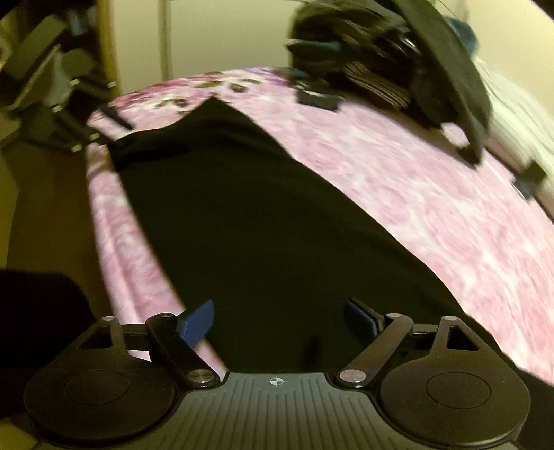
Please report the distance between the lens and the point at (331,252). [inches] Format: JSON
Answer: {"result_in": 11.1}
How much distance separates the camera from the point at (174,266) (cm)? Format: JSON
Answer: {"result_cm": 25.0}
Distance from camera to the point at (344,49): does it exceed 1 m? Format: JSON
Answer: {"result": false}
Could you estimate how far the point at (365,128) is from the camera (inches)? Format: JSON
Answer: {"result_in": 19.7}
